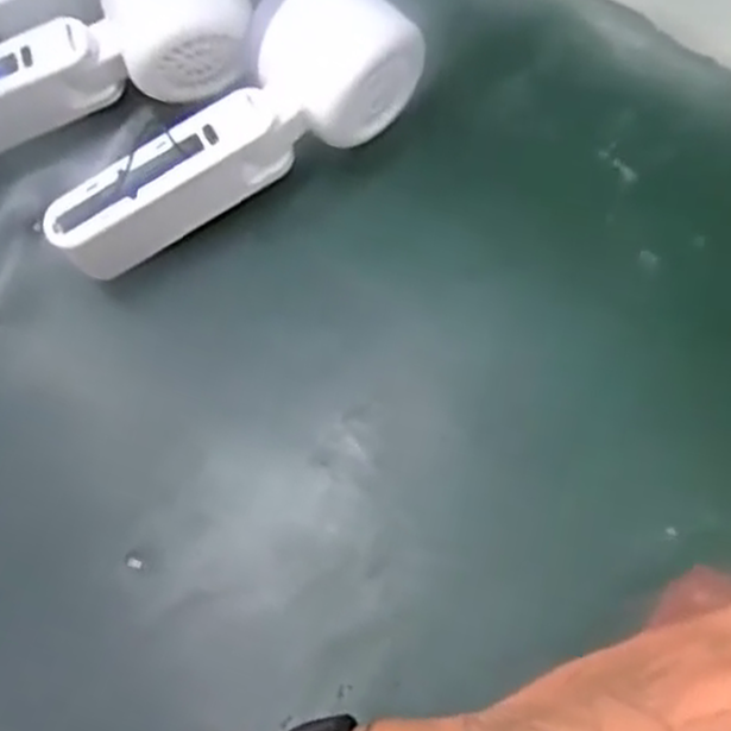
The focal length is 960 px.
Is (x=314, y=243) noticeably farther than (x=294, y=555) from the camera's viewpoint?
Yes

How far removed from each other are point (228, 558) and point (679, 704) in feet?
0.59

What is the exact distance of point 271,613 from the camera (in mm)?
357

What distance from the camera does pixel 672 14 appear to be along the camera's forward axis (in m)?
0.42

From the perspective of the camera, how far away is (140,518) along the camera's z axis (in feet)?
1.22

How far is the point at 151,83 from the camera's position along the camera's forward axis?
0.40 m

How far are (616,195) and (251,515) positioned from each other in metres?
0.20

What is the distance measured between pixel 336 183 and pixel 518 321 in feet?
0.33

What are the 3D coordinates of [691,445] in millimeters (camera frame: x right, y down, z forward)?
(124, 31, 367)

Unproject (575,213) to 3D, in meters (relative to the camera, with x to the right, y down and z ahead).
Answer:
(0.087, -0.063, 0.400)

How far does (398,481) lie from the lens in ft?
1.22

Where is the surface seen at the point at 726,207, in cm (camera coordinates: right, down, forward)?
(14.6, -6.4, 39.1)

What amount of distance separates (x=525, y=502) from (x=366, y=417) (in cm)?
7.1

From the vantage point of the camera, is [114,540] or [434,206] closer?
[114,540]

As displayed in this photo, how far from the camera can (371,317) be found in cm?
39.6

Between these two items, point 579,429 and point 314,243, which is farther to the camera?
point 314,243

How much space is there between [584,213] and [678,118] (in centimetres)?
5.6

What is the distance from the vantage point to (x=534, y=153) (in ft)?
1.34

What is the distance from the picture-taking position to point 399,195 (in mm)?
412

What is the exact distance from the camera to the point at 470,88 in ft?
1.39

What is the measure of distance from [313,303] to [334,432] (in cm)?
5.7
